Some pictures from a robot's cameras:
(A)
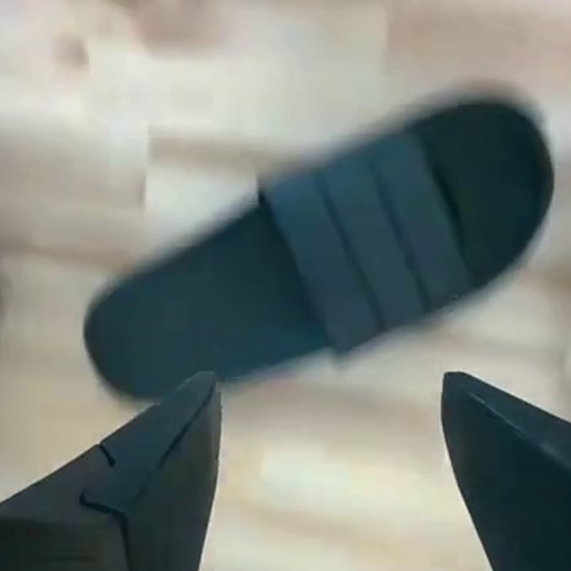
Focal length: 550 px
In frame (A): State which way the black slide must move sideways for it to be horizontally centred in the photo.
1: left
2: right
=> 1
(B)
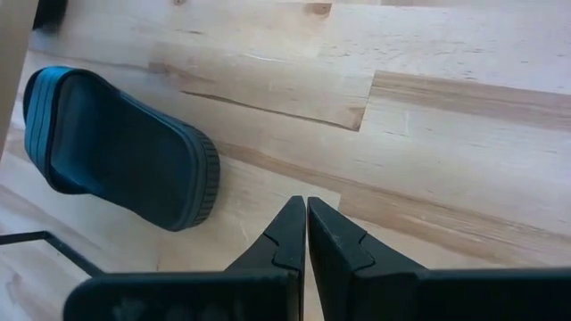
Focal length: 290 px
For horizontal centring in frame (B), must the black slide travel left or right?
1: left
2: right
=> 2
